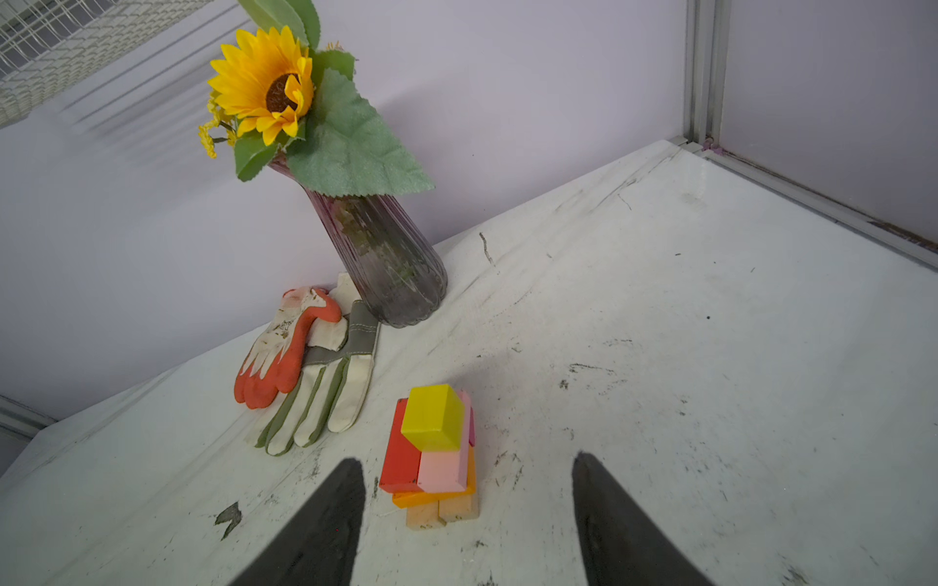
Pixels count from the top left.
**Question:** jaws right of the red block at (402, 458)? (yes/no)
**Answer:** Yes.

**Question:** Horizontally speaking, would a leftward step take the gripper toward the pink block at (444, 467)? (yes/no)
**Answer:** Yes.

**Question:** Determine whether the orange-and-white glove must be displaced right or left in the image frame to align with the gripper.
**Answer:** Right.

**Question:** Would a straight-line move of 200 millimeters from the gripper's fingertips be too short to reach the yellow block at (431, 428)? (yes/no)
**Answer:** No.

